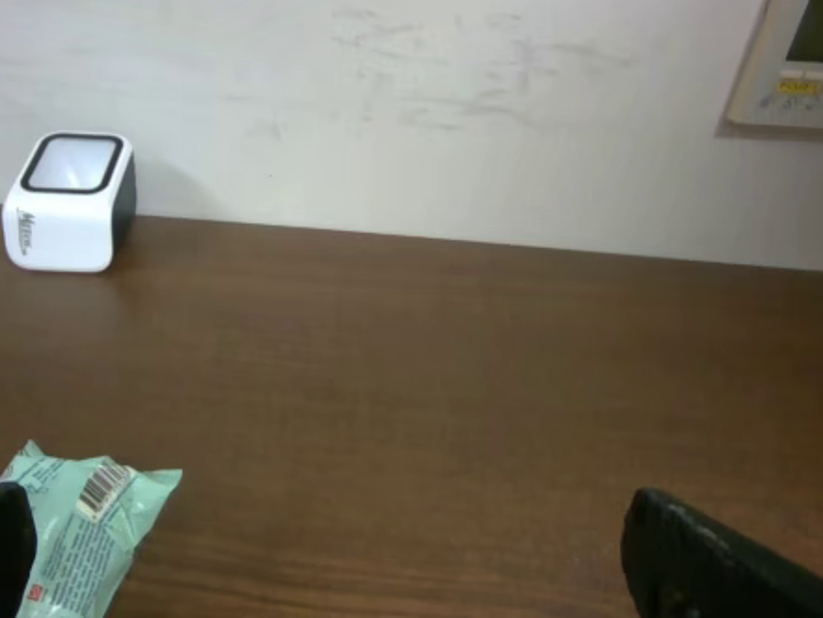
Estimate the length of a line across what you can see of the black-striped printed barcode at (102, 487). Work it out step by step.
True size ≈ 2.3 cm
Opposite edges: (86, 507), (120, 465)
Size in the image = √((120 - 86)² + (507 - 465)²) = 54 px
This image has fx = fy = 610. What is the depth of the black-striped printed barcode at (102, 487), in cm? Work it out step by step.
Depth = focal length · true size / size in the image = 610 · 2.3 / 54 = 26.0 cm
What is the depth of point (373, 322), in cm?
48.3
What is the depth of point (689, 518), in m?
0.080
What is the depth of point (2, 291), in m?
0.488
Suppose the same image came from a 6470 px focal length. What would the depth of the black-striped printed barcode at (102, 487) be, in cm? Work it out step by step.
Depth = focal length · true size / size in the image = 6470 · 2.3 / 54 = 275.6 cm
